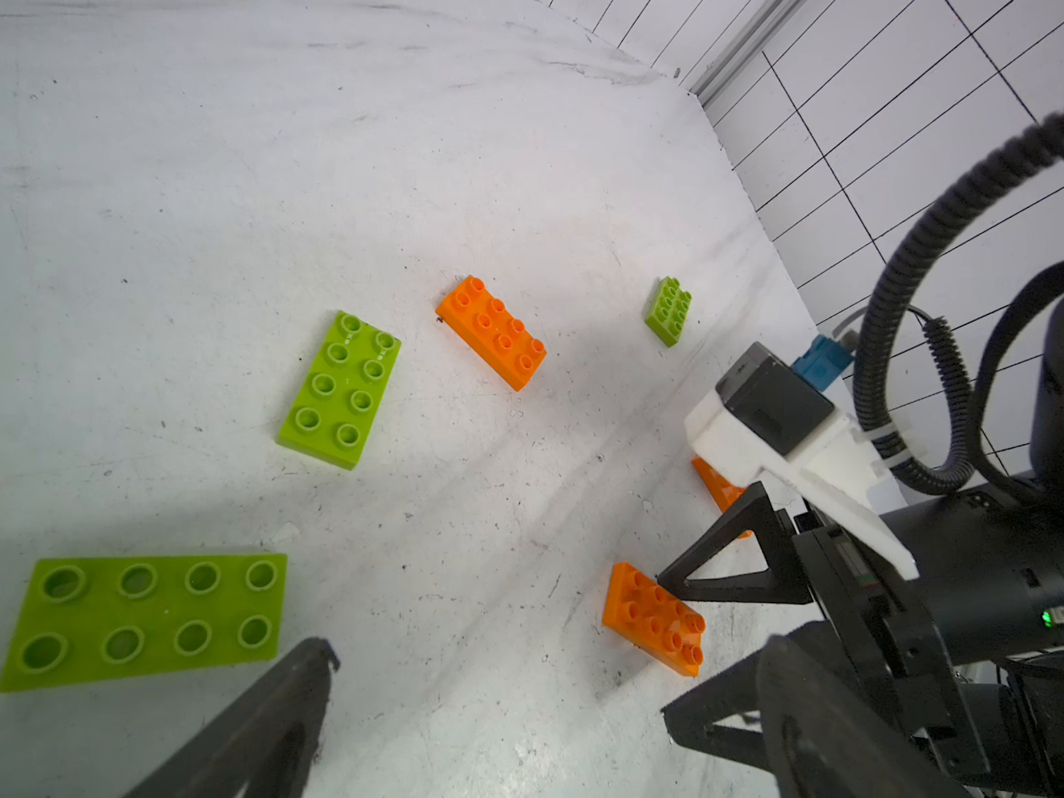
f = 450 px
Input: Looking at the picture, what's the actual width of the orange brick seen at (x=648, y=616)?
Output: 33 millimeters.
